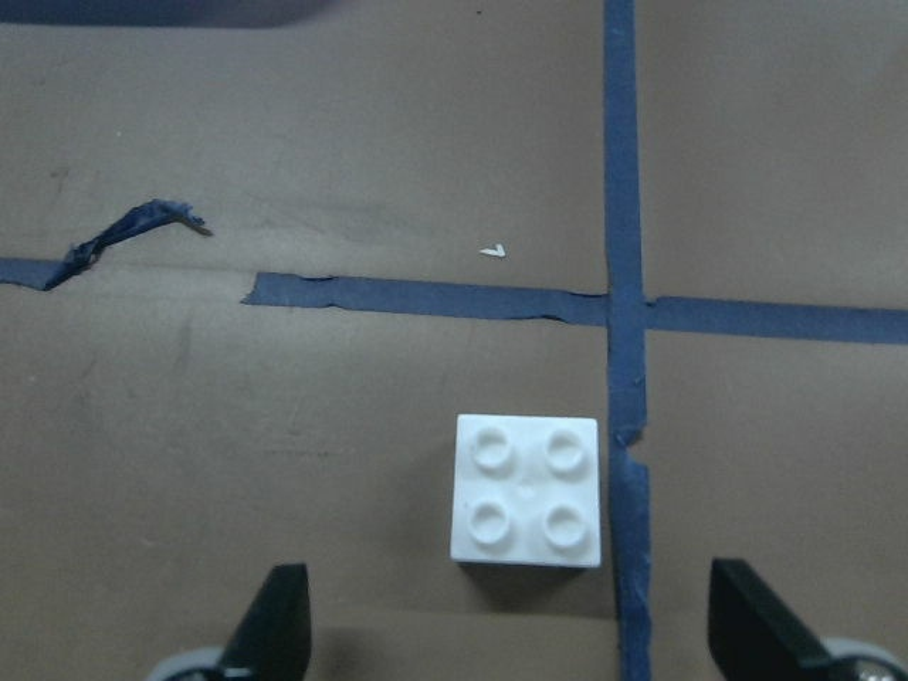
- does the block fall within 8.3 cm of gripper tips
Reply YES or NO.
- YES
